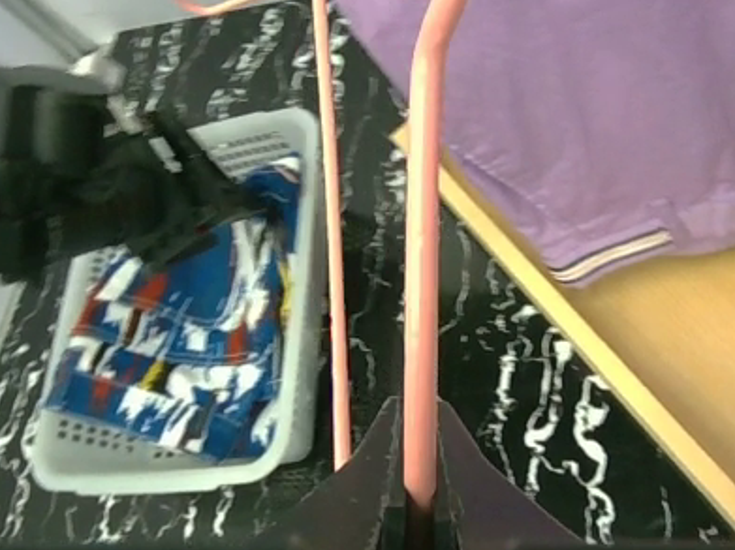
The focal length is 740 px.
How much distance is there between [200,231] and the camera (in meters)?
0.57

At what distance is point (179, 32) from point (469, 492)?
1019mm

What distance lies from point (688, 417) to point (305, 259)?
1.078 feet

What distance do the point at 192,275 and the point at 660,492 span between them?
18.59 inches

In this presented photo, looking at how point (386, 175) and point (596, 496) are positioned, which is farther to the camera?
point (386, 175)

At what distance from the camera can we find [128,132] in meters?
0.52

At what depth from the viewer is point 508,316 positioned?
63.2 cm

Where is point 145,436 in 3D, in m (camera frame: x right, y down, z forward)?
(-0.190, 0.140, 0.641)

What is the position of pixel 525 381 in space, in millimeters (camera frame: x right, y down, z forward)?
(132, 89, 600)

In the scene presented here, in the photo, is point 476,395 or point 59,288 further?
point 59,288

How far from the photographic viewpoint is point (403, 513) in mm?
98

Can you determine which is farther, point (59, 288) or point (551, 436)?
point (59, 288)

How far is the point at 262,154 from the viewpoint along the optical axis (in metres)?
0.74

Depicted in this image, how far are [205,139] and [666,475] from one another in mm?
521

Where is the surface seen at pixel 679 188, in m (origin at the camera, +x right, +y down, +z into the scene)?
(0.205, -0.057, 0.472)

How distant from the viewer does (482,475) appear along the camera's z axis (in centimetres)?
9.8

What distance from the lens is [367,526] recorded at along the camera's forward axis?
0.08 m

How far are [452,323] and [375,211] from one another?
0.16m

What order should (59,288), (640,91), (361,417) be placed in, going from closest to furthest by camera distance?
1. (640,91)
2. (361,417)
3. (59,288)

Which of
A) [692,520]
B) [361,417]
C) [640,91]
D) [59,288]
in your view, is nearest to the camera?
[640,91]

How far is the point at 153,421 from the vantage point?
0.65 metres

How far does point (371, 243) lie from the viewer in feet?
2.40

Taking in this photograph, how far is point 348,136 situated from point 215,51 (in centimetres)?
27.0
